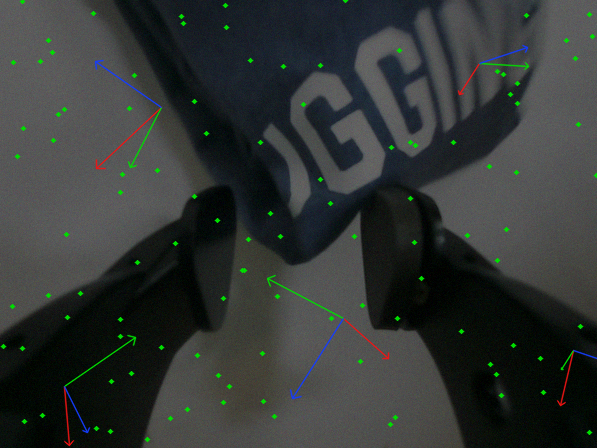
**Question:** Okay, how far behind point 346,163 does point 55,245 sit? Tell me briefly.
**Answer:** 0.070 m more distance.

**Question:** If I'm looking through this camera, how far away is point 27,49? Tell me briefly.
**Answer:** That's 0.181 m.

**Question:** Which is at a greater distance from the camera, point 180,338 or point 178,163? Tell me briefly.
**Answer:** Point 178,163.

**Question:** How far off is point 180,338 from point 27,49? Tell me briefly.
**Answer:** Around 0.189 m, point to point.

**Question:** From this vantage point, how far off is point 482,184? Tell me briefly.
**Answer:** Maybe 0.183 m.

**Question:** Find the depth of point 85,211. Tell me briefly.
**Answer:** I'd estimate 0.190 m.

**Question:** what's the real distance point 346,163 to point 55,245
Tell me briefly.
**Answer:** They're about 0.171 m apart.

